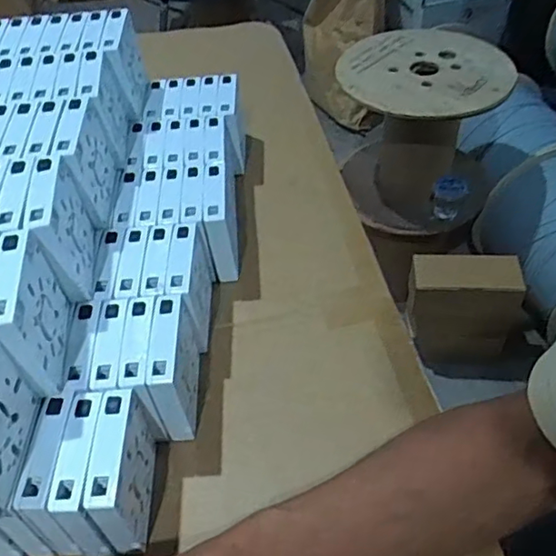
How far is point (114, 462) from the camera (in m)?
0.413
